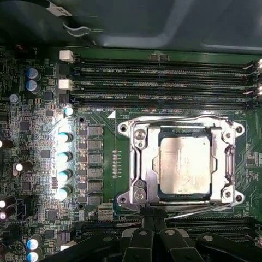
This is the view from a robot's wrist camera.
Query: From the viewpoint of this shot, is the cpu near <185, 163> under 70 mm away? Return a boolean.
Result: False
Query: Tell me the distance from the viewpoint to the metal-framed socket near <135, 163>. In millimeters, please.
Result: Approximately 166 mm
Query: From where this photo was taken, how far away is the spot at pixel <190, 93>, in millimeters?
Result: Approximately 173 mm
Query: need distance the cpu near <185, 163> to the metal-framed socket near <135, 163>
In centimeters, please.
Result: Approximately 3.8 cm
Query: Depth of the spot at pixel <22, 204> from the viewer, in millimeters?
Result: Approximately 158 mm
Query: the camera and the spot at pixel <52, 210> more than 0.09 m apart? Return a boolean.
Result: True
